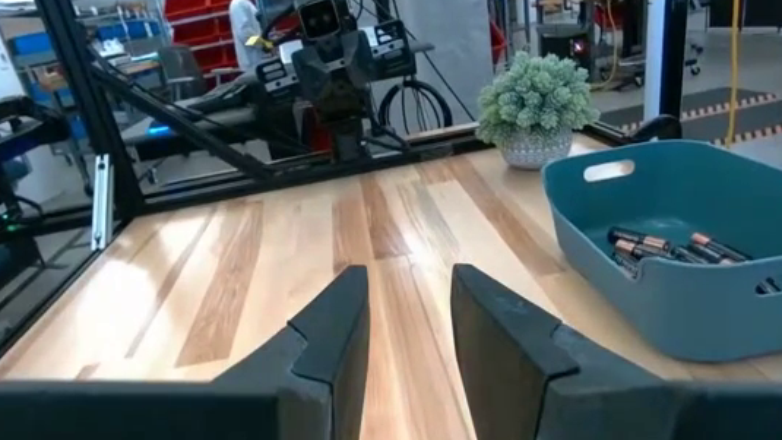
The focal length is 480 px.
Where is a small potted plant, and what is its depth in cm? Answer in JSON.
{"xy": [535, 100], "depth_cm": 56.4}
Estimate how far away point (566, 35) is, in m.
4.388
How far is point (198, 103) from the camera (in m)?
1.183
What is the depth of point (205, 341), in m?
0.409
